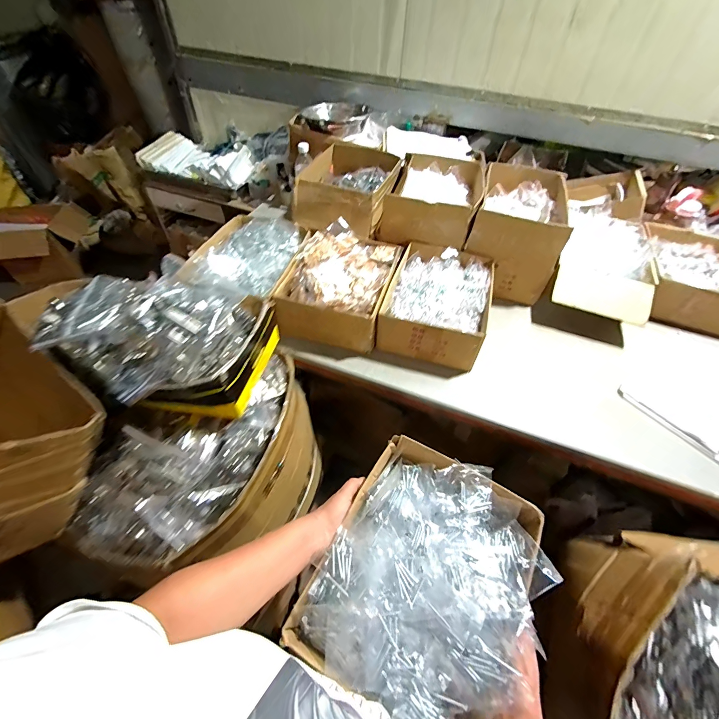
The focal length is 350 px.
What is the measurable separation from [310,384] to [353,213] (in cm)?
57.9

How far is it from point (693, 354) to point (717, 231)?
23.14 inches

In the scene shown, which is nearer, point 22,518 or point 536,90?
point 22,518

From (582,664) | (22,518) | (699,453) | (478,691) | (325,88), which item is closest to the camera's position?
(478,691)

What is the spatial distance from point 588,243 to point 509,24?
2.265 feet

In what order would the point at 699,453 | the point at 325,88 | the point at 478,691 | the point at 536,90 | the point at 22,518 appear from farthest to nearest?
1. the point at 325,88
2. the point at 536,90
3. the point at 699,453
4. the point at 22,518
5. the point at 478,691

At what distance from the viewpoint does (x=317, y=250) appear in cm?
88.4

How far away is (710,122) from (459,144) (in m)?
0.72

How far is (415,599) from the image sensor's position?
1.410 ft

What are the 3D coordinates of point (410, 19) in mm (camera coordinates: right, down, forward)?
(163, -1078, 1096)

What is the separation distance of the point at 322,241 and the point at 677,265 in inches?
42.16

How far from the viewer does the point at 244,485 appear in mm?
592

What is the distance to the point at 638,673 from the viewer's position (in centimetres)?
45.4

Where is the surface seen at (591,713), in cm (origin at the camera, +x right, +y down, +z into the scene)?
(30.7, 46.8, 45.8)

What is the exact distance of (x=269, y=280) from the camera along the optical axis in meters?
0.86

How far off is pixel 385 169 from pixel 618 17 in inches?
28.53

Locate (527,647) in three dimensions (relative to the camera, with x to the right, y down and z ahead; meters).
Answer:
(0.196, 0.337, 0.405)

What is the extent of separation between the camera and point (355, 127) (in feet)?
3.81

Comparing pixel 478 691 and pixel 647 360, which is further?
pixel 647 360

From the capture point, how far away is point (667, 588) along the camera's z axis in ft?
1.64

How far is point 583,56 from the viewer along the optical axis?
3.385 ft

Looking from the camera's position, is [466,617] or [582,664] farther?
[582,664]

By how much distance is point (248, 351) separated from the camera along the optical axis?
582mm
